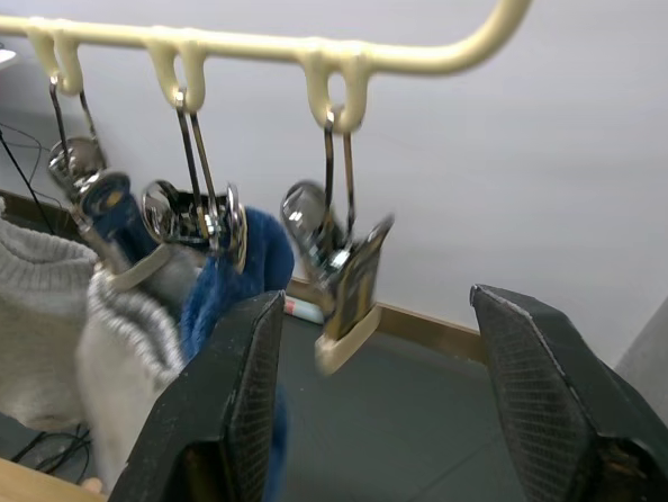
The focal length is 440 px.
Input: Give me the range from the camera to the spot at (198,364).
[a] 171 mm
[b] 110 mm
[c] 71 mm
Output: c
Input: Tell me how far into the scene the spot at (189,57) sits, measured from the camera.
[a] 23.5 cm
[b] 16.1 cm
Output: b
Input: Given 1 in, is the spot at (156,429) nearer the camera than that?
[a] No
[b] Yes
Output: a
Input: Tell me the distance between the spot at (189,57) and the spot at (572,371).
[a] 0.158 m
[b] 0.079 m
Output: a
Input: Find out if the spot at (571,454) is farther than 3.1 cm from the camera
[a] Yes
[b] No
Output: a
